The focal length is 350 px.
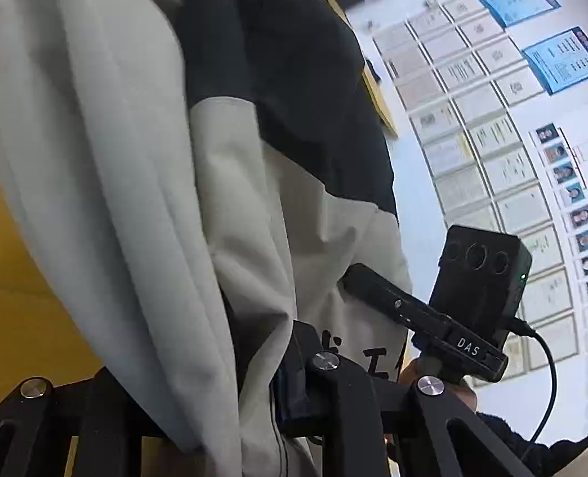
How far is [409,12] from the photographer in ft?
6.944

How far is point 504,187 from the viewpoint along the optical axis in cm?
166.2

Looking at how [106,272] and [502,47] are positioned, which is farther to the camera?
[502,47]

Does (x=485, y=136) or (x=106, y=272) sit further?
(x=485, y=136)

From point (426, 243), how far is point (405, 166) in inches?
19.04

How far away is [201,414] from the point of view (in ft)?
0.223

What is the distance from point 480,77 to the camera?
1.791 m

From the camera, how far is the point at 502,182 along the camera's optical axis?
5.488 ft

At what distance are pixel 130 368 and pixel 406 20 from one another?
2773mm

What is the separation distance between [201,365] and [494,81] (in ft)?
7.626

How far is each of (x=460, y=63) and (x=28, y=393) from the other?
8.035 ft

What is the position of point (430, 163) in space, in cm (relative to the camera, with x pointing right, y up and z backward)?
(82.7, 42.1, -192.1)

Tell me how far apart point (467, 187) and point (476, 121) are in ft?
1.352

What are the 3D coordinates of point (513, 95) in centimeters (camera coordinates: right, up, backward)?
(137.8, 79.3, -165.7)

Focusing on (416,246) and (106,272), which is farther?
(416,246)

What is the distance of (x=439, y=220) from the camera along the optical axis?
184.2 centimetres

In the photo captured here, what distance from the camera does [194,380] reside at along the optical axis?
0.219ft

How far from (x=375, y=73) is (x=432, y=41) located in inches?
19.60

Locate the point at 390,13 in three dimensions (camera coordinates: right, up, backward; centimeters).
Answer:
(83.0, 168.1, -219.9)

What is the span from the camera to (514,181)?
1.629 m

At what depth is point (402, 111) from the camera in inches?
81.33
